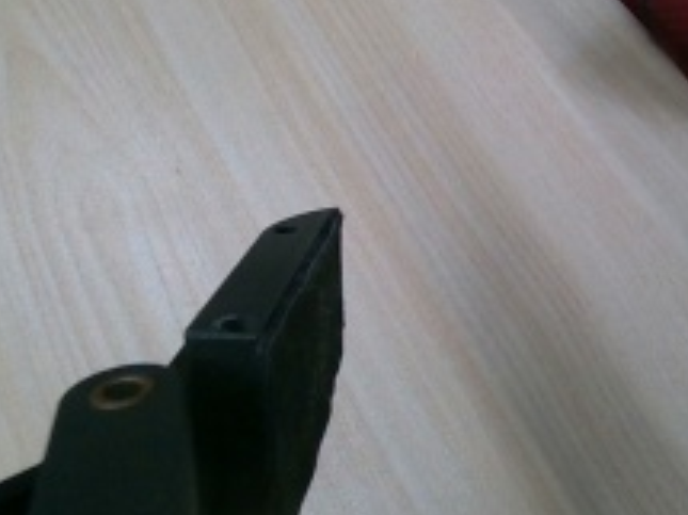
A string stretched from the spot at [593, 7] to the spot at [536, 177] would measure 1.9 inches.
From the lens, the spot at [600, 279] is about 6.1 inches away.
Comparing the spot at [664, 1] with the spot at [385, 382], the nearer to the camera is the spot at [664, 1].
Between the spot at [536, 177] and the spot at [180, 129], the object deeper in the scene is the spot at [180, 129].
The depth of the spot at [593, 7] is 6.6 inches.
